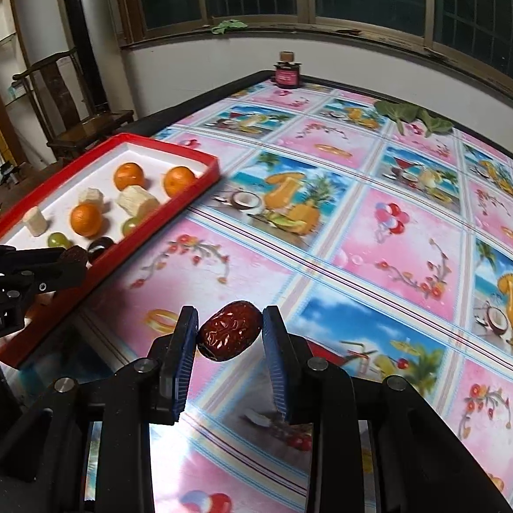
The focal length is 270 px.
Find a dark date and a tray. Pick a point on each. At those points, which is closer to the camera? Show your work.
Dark date: pixel (231, 330), depth ≈ 11.1 cm
Tray: pixel (56, 197), depth ≈ 32.2 cm
Compare the depths: 11.1 < 32.2
Answer: dark date
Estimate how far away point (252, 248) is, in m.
0.234
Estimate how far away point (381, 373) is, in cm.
14.7
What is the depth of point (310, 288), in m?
0.200
